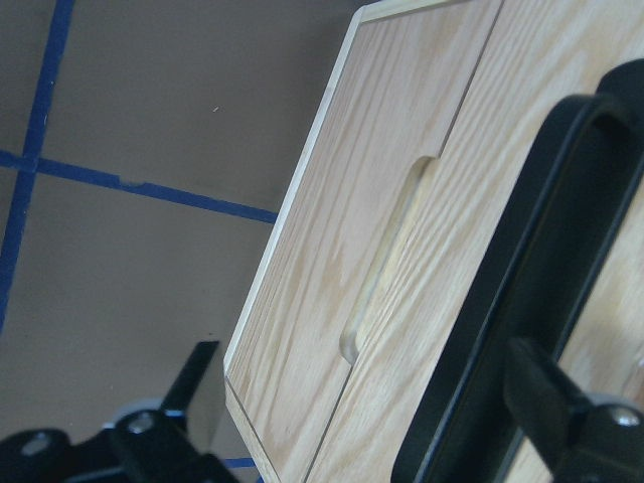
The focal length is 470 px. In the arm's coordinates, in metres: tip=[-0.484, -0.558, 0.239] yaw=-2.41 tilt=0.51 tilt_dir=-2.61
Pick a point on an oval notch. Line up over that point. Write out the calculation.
Oval notch: pixel (387, 262)
Spot straight below the gripper: (201, 210)
Gap right in the picture: about 0.065 m
Gap up in the picture: about -0.004 m
Picture right, in the arm's axes = (cos(yaw), sin(yaw)) = (cos(-2.41), sin(-2.41)) = (-0.744, -0.668)
Picture up, in the arm's axes = (-sin(yaw), cos(yaw)) = (0.668, -0.744)
Move = gap right * picture right + gap up * picture up = 0.065 * (-0.744, -0.668) + (-0.004) * (0.668, -0.744) = (-0.051, -0.040) m
New position = tip + move = (-0.484, -0.558) + (-0.051, -0.040) = (-0.535, -0.598) m
Length of the move = sqrt((-0.051)^2 + (-0.040)^2) = 0.065 m
Already lined up (within 0.02 m)? 0.065 >= 0.02, so no
